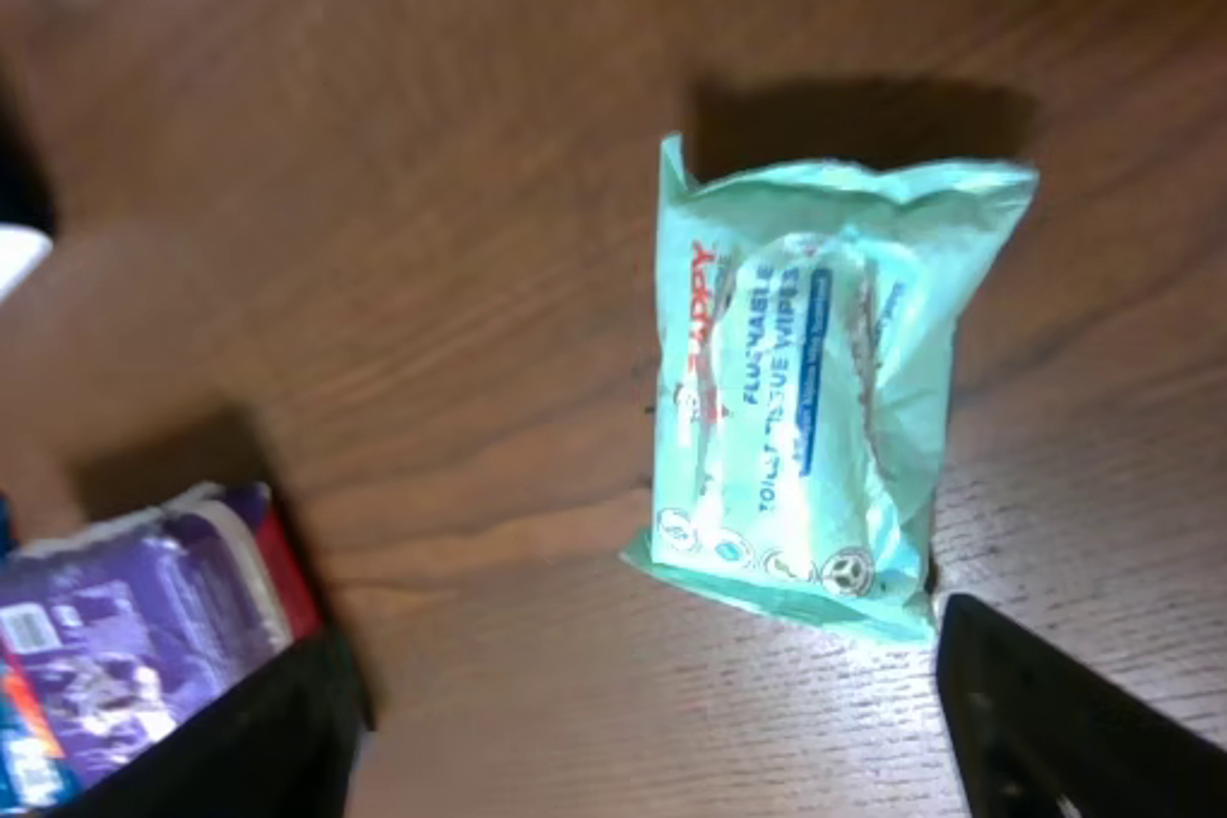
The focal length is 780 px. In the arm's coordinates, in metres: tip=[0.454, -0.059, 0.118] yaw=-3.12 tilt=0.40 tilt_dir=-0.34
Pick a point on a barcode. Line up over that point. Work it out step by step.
Barcode: at (30, 633)
Where the gripper would land: (802, 397)
Gap right in the image ≈ -0.270 m
Gap up in the image ≈ -0.111 m
Image right, in the arm's axes = (cos(yaw), sin(yaw)) = (cos(-3.12), sin(-3.12)) = (-1.000, -0.022)
Image up, in the arm's axes = (-sin(yaw), cos(yaw)) = (0.022, -1.000)
Move = gap right * image right + gap up * image up = -0.270 * (-1.000, -0.022) + (-0.111) * (0.022, -1.000) = (0.268, 0.117) m
Goal = tip + move = (0.454, -0.059) + (0.268, 0.117) = (0.722, 0.058) m
Length of the move = sqrt(0.268^2 + 0.117^2) = 0.292 m
Lined up to begin with (within 0.02 m)? 0.292 >= 0.02, so no
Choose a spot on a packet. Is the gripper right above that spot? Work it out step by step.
Packet: at (826, 258)
Where the gripper would land: (802, 397)
Gap right in the image ≈ 0.010 m
Gap up in the image ≈ 0.042 m
Image right, in the arm's axes = (cos(yaw), sin(yaw)) = (cos(-3.12), sin(-3.12)) = (-1.000, -0.022)
Image up, in the arm's axes = (-sin(yaw), cos(yaw)) = (0.022, -1.000)
Move = gap right * image right + gap up * image up = 0.010 * (-1.000, -0.022) + 0.042 * (0.022, -1.000) = (-0.009, -0.042) m
Goal = tip + move = (0.454, -0.059) + (-0.009, -0.042) = (0.445, -0.101) m
Length of the move = sqrt((-0.009)^2 + (-0.042)^2) = 0.043 m
Lined up (within 0.02 m)? 0.043 >= 0.02, so no
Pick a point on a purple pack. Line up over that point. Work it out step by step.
Purple pack: at (135, 607)
Where the gripper would land: (802, 397)
Gap right in the image ≈ -0.210 m
Gap up in the image ≈ -0.085 m
Image right, in the arm's axes = (cos(yaw), sin(yaw)) = (cos(-3.12), sin(-3.12)) = (-1.000, -0.022)
Image up, in the arm's axes = (-sin(yaw), cos(yaw)) = (0.022, -1.000)
Move = gap right * image right + gap up * image up = -0.210 * (-1.000, -0.022) + (-0.085) * (0.022, -1.000) = (0.208, 0.090) m
Goal = tip + move = (0.454, -0.059) + (0.208, 0.090) = (0.662, 0.031) m
Length of the move = sqrt(0.208^2 + 0.090^2) = 0.227 m
Lined up to begin with (within 0.02 m)? 0.227 >= 0.02, so no
